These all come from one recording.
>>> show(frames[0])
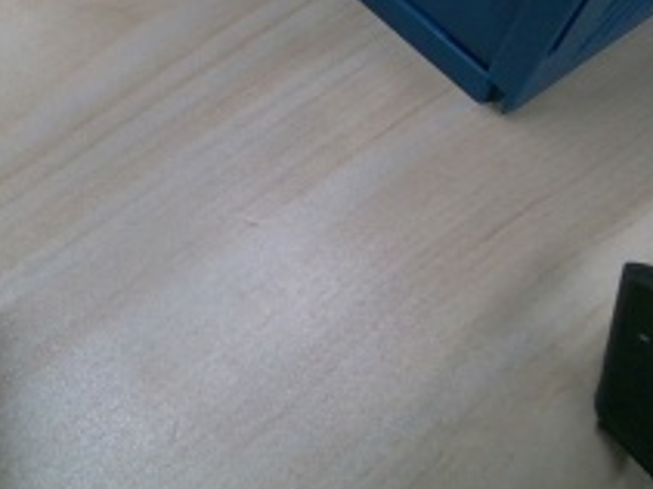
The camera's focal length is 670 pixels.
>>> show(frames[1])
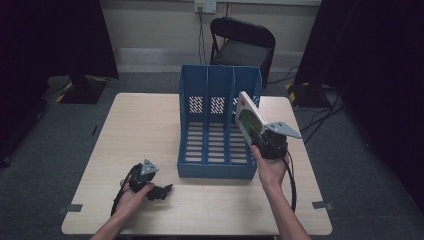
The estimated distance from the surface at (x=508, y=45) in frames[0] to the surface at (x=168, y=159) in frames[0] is 6.1 cm.
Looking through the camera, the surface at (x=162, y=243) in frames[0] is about 11.1 cm away.
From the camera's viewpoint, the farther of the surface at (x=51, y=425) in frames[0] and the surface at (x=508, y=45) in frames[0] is the surface at (x=508, y=45) in frames[0].
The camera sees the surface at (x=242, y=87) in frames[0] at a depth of 12.8 cm.
